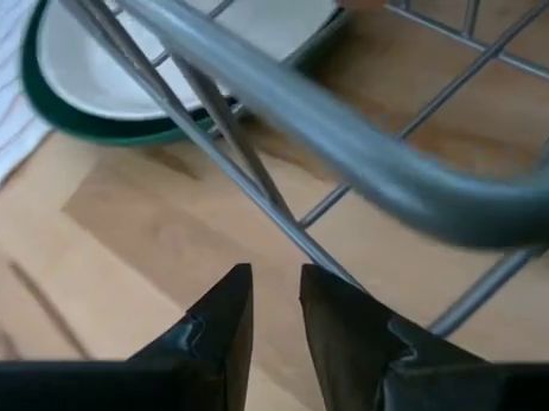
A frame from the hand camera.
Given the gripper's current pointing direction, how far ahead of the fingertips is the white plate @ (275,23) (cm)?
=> 17 centimetres.
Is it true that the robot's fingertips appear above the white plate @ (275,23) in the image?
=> No.
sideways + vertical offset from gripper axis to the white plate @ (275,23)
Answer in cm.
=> 1 centimetre right / 8 centimetres up.
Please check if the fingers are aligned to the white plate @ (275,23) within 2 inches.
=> No.
